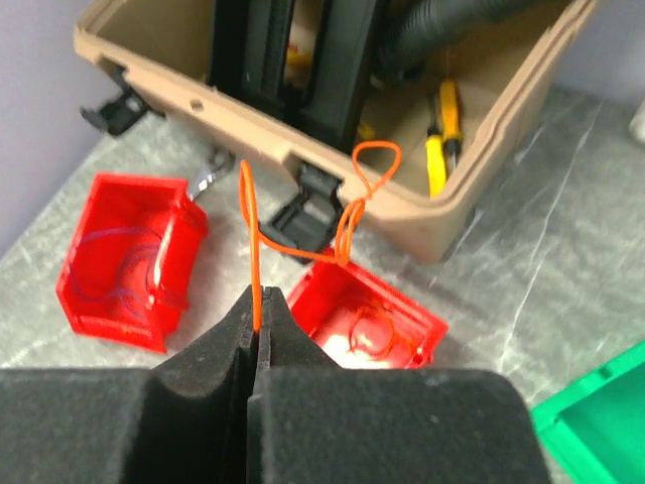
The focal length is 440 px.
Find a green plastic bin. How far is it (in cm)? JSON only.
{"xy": [618, 424], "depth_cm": 33.4}
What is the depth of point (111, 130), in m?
0.436
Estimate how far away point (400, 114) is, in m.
0.493
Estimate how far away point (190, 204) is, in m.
0.480
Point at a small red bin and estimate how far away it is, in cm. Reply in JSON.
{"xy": [122, 284], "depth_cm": 53.3}
